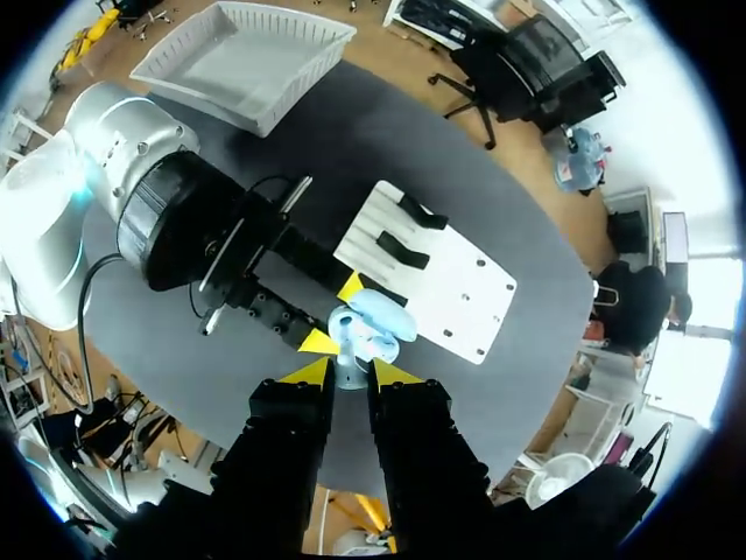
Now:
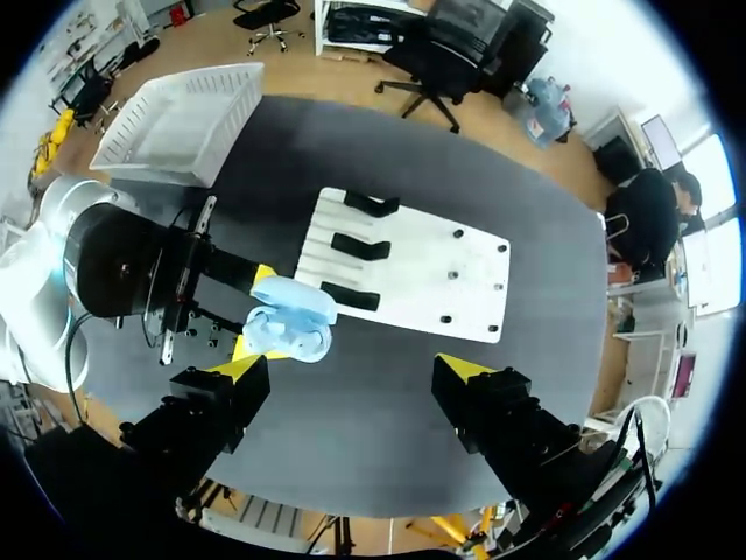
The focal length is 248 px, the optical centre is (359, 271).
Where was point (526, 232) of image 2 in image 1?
[532, 280]
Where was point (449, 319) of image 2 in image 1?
[450, 334]
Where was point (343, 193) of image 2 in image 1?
[401, 193]
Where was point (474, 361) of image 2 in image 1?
[457, 374]
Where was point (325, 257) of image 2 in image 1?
[366, 248]
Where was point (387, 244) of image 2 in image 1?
[427, 257]
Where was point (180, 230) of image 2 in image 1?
[263, 201]
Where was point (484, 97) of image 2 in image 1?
[528, 125]
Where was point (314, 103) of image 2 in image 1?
[387, 86]
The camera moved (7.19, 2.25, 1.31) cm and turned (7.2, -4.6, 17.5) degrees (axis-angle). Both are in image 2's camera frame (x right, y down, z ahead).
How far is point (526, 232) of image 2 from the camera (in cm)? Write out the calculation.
Match in image 1: (532, 280)
Lens distortion: too large to triangulate
Depth by eye ≈ 35.2 cm
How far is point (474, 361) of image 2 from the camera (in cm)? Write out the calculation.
Match in image 1: (457, 374)
Lens distortion: too large to triangulate
Depth by eye ≈ 30.5 cm
